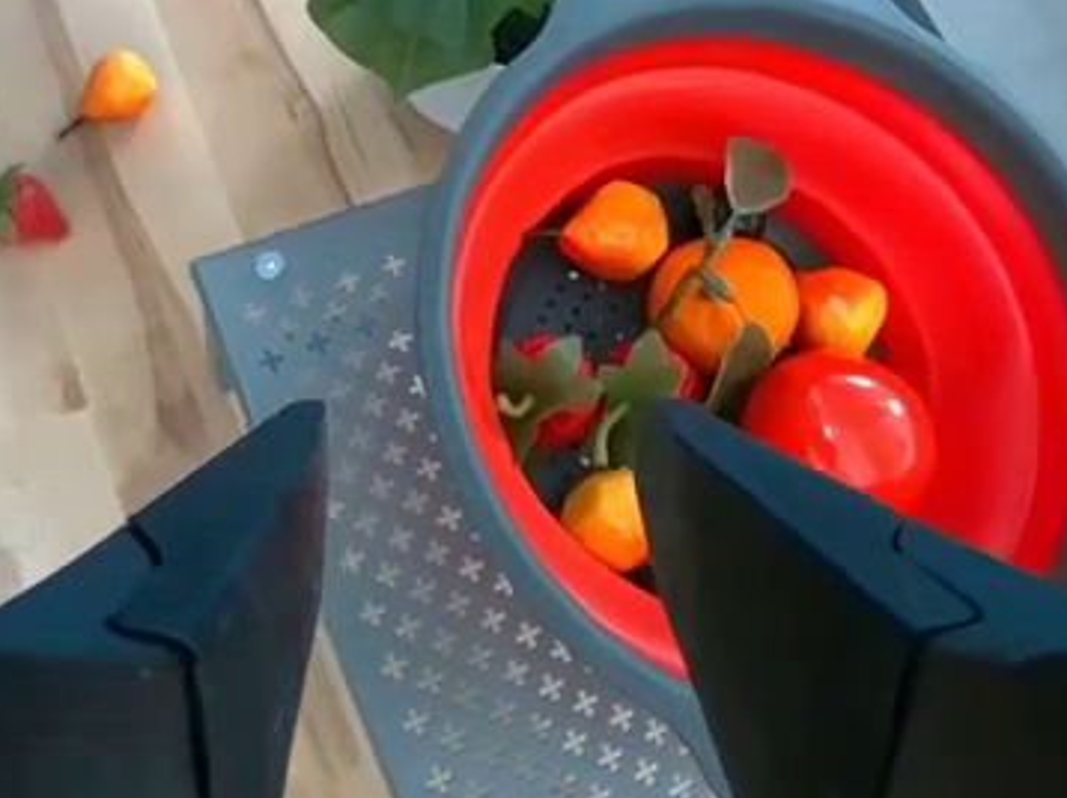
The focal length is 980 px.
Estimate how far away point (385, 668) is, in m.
0.277
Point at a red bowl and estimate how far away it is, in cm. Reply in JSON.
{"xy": [904, 206], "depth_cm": 30.1}
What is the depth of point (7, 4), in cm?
47.3
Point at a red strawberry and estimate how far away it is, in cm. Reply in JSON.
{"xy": [16, 212], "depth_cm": 43.4}
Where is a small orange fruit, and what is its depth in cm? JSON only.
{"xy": [600, 510], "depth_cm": 26.7}
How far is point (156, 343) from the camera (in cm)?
43.1
